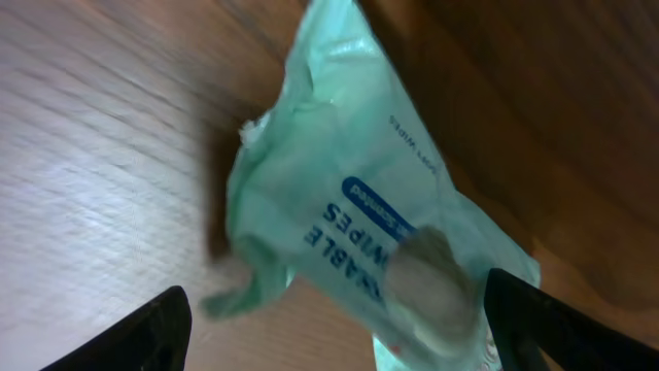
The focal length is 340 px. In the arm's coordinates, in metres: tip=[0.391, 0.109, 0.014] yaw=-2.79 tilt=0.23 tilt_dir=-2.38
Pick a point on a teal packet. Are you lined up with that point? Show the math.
Teal packet: pixel (340, 179)
Spot straight below the gripper: (311, 260)
Offset right in the image: about 0.004 m
Offset up in the image: about 0.037 m
Image right, in the arm's axes = (cos(yaw), sin(yaw)) = (cos(-2.79), sin(-2.79)) = (-0.939, -0.344)
Image up, in the arm's axes = (-sin(yaw), cos(yaw)) = (0.344, -0.939)
Move = offset right * image right + offset up * image up = 0.004 * (-0.939, -0.344) + 0.037 * (0.344, -0.939) = (0.009, -0.036) m
New position = tip + move = (0.391, 0.109) + (0.009, -0.036) = (0.400, 0.073) m
Distance to move = sqrt(0.009^2 + (-0.036)^2) = 0.037 m
Lined up (within 0.02 m)? 0.037 >= 0.02, so no
